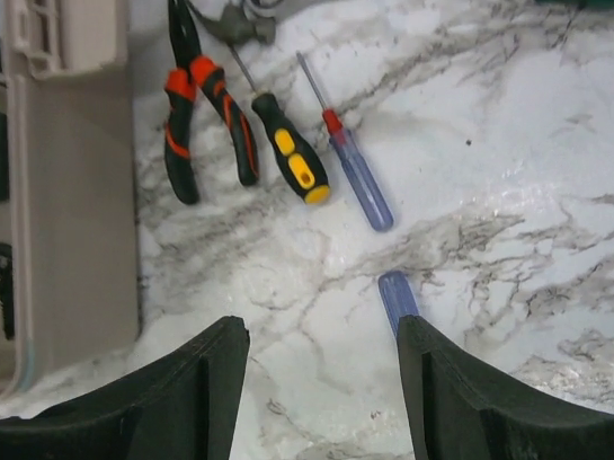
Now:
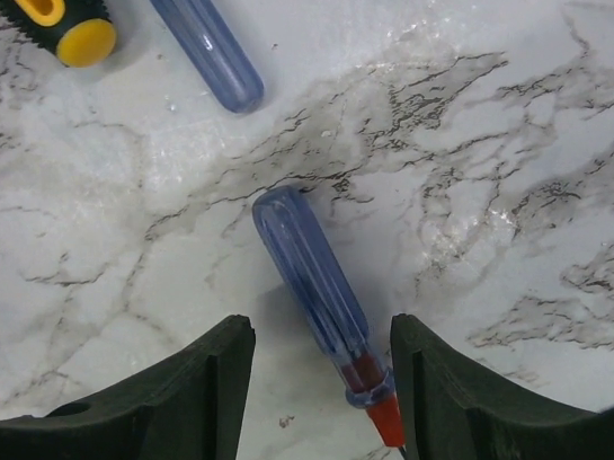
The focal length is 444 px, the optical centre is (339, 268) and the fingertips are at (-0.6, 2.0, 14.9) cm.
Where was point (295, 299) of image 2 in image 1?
[390, 334]
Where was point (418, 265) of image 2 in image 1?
[467, 326]
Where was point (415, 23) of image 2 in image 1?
[474, 197]
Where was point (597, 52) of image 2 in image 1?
[576, 219]
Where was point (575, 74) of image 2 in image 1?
[564, 230]
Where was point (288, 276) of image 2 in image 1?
[391, 317]
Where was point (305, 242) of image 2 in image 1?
[403, 300]
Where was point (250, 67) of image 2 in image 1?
[389, 211]
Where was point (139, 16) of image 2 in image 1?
[340, 184]
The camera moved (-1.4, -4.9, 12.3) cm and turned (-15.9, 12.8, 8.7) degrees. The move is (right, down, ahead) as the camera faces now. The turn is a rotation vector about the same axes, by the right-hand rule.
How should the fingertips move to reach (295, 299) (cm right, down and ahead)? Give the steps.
In image 1: (390, 334)
Lens distortion: small
With the camera's turn undone = (390, 334) rotated by (15.9, -12.8, -8.7) degrees = (290, 209)
Parallax in y = 209 - 299 = -90 px
Pixels from centre = 209 - 268 = -59 px
Depth = (focal length × move down - pixels from centre × move ahead) / parallax = (444 × (-4.9) - (-59) × 12.3) / (-90) = (-2175.6 - (-725.7)) / (-90) = -1449.9 / (-90) = 16.1 cm
Right of the camera = (x - centre x) × depth / focal length = (295 - 339) × 16.1 / 444 = -1.6 cm
Down from the camera = (y - centre y) × depth / focal length = (299 - 268) × 16.1 / 444 = 1.1 cm
From the fingertips = (right, down, depth) - fingertips = (-1.6, 1.1, 16.1) - (-0.6, 2.0, 14.9) = (-1.0, -0.9, 1.2) cm
Between the fingers? maybe
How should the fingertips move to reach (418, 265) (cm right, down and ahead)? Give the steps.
In image 1: (467, 326)
Lens distortion: small
With the camera's turn undone = (467, 326) rotated by (15.9, -12.8, -8.7) degrees = (362, 190)
Parallax in y = 190 - 265 = -75 px
Pixels from centre = 190 - 268 = -78 px
Depth = (focal length × move down - pixels from centre × move ahead) / parallax = (444 × (-4.9) - (-78) × 12.3) / (-75) = (-2175.6 - (-959.4)) / (-75) = -1216.2 / (-75) = 16.2 cm
Right of the camera = (x - centre x) × depth / focal length = (418 - 339) × 16.2 / 444 = 2.9 cm
Down from the camera = (y - centre y) × depth / focal length = (265 - 268) × 16.2 / 444 = -0.1 cm
From the fingertips = (right, down, depth) - fingertips = (2.9, -0.1, 16.2) - (-0.6, 2.0, 14.9) = (3.5, -2.1, 1.3) cm
Between the fingers? no
